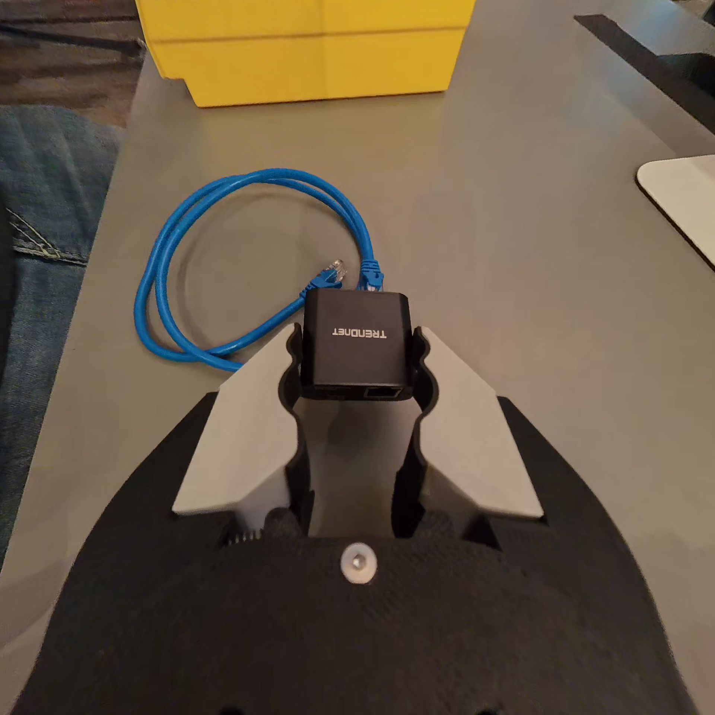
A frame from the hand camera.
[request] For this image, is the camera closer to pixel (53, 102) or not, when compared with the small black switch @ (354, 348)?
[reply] no
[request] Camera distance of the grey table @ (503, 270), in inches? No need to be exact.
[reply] Approximately 9 inches.
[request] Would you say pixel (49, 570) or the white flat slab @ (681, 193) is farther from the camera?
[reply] The farther one is the white flat slab @ (681, 193).
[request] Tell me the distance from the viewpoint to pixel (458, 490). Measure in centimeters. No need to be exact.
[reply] That's 7 centimeters.
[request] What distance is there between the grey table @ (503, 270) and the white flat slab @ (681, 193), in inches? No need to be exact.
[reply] Best guess: 7 inches.
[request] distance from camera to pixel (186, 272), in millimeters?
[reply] Approximately 216 millimeters.
